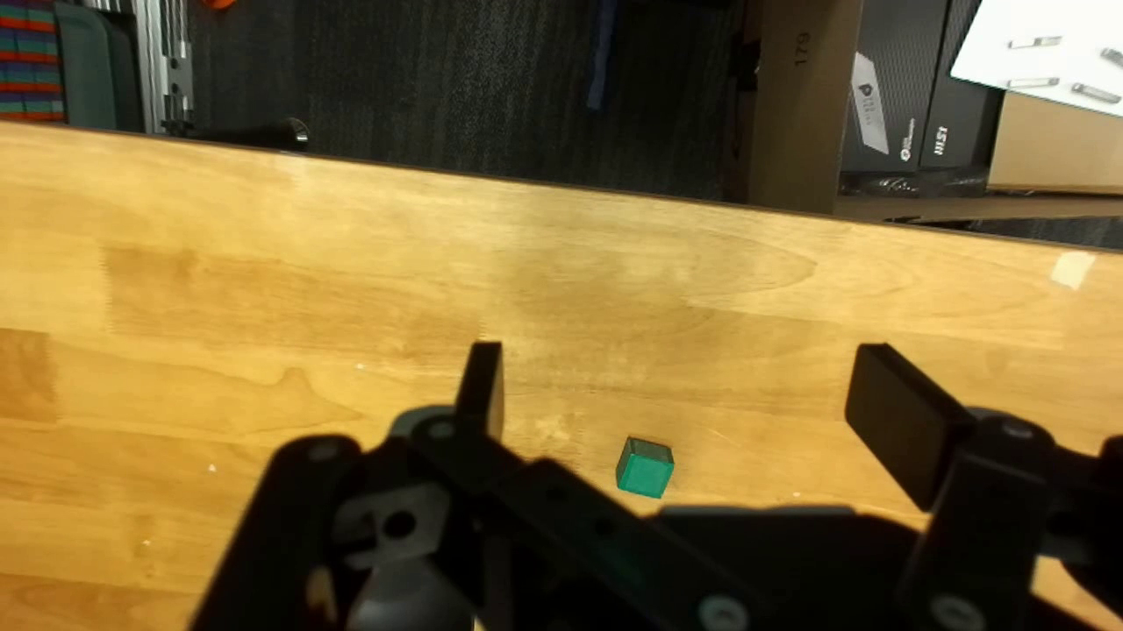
Input: open gripper how much for the green block at (645, 465)? Roughly is fine.
Output: 4 cm.
